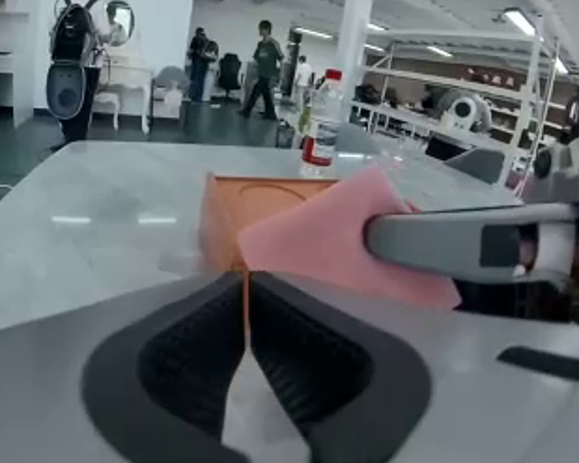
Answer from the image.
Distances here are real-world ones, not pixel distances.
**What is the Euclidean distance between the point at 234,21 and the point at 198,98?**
1.63 m

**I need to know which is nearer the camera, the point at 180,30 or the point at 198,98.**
the point at 180,30

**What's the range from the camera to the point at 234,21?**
4.08 m

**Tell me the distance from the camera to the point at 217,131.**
3.28 m

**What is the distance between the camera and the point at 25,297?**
0.20 m

